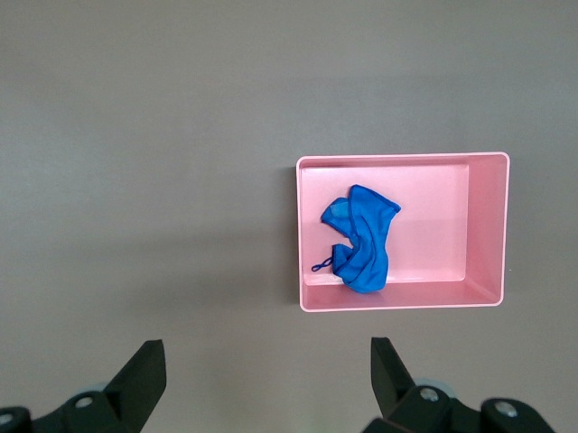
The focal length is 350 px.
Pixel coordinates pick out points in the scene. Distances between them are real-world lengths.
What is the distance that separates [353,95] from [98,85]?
440mm

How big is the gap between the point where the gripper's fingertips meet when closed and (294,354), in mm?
535

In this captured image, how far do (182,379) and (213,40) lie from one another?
2.038 feet

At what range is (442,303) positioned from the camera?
559 mm

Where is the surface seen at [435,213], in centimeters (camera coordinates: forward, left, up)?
(62.6, -26.0, 0.8)

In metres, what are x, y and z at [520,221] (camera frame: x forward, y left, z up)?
(0.631, -0.418, -0.006)

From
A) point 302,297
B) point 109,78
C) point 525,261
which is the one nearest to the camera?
point 302,297

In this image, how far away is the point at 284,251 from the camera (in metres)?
0.64

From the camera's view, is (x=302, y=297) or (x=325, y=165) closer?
(x=302, y=297)

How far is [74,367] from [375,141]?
703mm

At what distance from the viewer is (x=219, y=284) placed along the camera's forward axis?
642mm

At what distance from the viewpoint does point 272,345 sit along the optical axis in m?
0.66

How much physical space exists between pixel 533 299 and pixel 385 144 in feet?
1.33

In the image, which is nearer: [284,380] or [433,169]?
[433,169]

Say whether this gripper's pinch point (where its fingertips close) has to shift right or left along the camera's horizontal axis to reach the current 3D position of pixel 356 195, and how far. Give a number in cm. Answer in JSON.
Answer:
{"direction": "right", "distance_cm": 12.3}

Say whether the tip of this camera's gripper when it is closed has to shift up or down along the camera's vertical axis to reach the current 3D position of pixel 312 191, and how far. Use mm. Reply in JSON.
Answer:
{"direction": "up", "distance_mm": 106}

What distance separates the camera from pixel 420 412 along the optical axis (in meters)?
0.10

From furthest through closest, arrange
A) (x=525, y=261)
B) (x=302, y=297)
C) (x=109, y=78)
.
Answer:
(x=525, y=261), (x=109, y=78), (x=302, y=297)

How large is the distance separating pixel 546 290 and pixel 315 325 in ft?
1.44

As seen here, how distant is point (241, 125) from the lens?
0.61 m

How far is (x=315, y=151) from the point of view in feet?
2.02

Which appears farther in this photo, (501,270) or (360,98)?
(360,98)

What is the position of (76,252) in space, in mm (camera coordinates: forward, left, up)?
(633, 392, -63)

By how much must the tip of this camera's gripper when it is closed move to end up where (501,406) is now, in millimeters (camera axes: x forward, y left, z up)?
(-67, -70, 7)

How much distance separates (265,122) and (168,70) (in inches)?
7.34

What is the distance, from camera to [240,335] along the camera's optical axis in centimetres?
65.5

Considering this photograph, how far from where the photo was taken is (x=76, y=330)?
2.138ft
